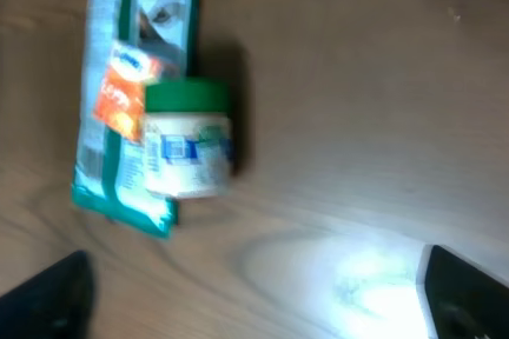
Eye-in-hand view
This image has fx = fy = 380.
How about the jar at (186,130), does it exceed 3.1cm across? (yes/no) yes
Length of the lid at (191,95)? around 6.0cm
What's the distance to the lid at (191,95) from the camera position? around 26.7cm
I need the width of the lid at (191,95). around 2.3cm
